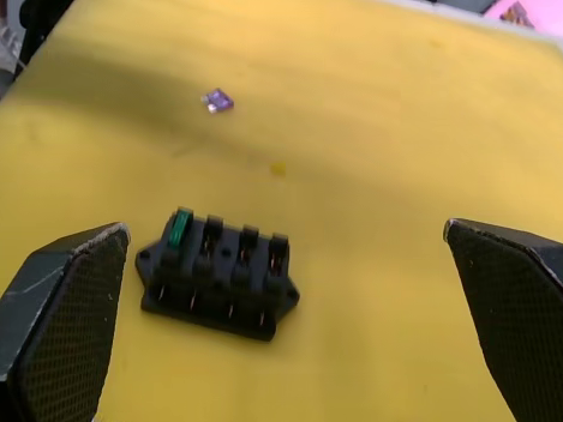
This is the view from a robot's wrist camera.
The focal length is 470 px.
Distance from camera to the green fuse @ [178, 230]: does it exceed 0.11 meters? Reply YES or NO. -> YES.
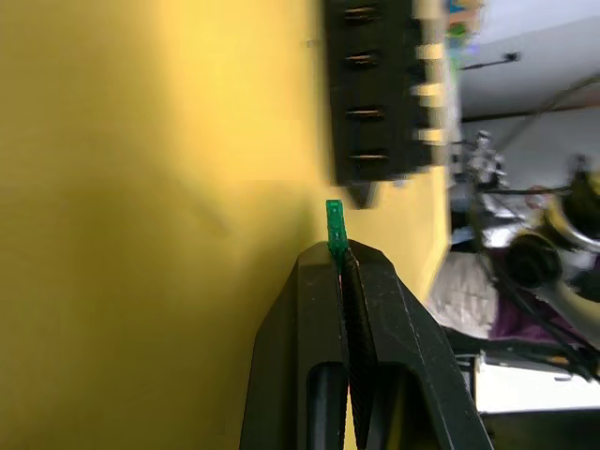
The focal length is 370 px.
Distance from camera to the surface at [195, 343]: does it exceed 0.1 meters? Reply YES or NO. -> NO.
